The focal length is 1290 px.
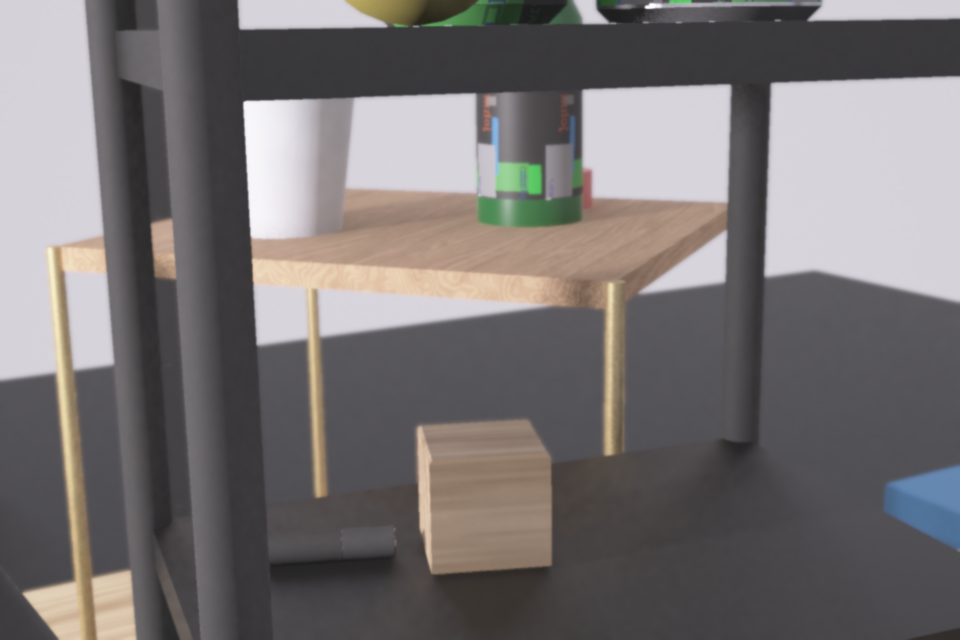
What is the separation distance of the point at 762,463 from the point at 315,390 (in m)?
0.461

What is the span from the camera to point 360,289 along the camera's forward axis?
0.599m

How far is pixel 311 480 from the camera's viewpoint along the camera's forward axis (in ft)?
11.909

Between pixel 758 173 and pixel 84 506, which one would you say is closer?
pixel 758 173

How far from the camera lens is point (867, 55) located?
0.330m

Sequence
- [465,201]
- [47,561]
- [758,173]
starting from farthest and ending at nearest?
[47,561] → [465,201] → [758,173]

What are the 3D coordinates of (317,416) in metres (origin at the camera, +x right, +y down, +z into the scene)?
(-0.117, 0.070, 0.929)

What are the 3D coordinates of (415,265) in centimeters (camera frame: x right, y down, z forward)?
(-3.0, -2.5, 59.5)

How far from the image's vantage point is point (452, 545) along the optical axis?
0.422 m

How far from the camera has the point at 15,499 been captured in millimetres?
3517

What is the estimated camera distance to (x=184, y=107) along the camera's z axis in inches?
10.45

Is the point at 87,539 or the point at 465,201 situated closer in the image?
the point at 87,539

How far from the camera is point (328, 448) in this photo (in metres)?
3.903

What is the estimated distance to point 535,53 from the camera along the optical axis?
0.976ft

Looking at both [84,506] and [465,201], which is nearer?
[84,506]

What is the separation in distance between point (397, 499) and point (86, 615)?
0.964ft

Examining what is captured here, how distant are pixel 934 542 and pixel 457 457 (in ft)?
0.557

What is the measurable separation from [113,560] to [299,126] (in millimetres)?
2656

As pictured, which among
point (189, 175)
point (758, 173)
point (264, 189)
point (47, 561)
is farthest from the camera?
point (47, 561)

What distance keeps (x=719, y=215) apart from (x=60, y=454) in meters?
3.476

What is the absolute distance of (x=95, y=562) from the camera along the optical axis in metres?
3.092

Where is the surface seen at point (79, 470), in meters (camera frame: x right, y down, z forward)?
(-0.213, 0.080, 0.687)

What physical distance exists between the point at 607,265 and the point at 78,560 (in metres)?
0.334
